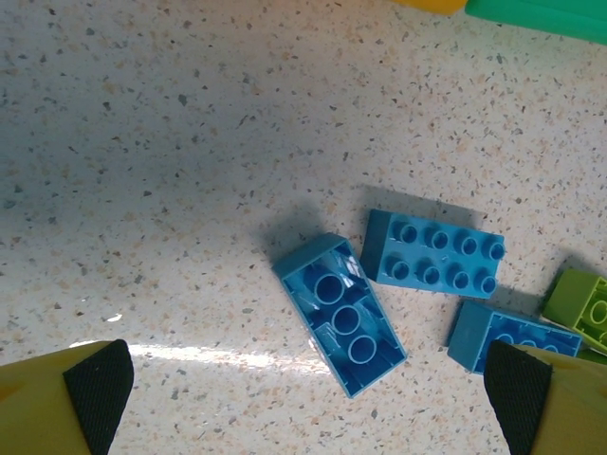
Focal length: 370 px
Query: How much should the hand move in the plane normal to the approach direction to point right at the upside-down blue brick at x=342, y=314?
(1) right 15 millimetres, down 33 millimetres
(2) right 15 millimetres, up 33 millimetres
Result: (1) right 15 millimetres, down 33 millimetres
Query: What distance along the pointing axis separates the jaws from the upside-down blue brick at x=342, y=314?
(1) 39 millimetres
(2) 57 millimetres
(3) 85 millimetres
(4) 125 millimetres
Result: (2) 57 millimetres
